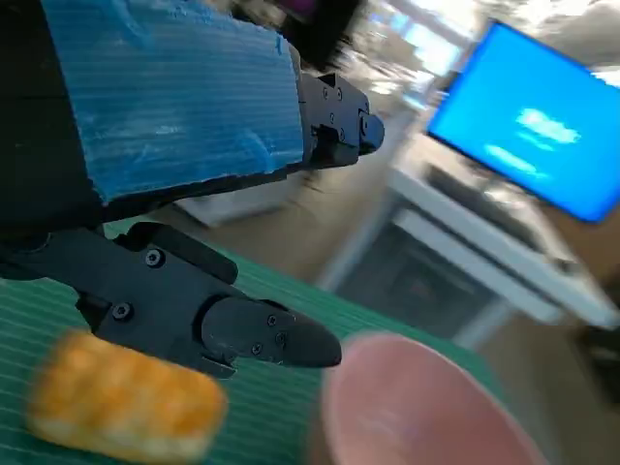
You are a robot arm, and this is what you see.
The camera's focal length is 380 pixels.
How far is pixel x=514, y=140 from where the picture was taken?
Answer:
about 104.9 cm
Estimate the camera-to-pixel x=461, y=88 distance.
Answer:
about 101.6 cm
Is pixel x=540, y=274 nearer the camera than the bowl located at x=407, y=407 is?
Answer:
no
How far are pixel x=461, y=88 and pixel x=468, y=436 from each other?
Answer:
about 93.7 cm
